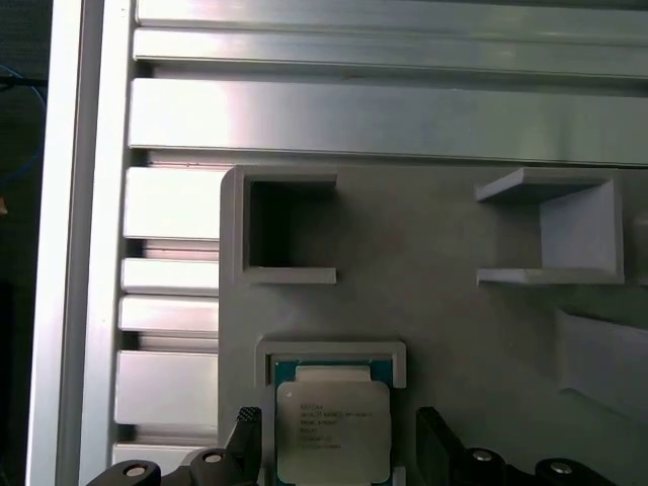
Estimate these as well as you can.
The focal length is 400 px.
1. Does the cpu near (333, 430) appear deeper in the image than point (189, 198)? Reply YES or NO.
NO
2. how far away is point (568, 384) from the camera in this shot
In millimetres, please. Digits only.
162
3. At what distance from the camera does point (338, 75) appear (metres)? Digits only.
0.178
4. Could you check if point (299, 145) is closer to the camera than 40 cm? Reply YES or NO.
YES
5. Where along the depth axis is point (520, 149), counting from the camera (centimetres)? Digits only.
17.5
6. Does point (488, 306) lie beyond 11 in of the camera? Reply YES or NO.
NO
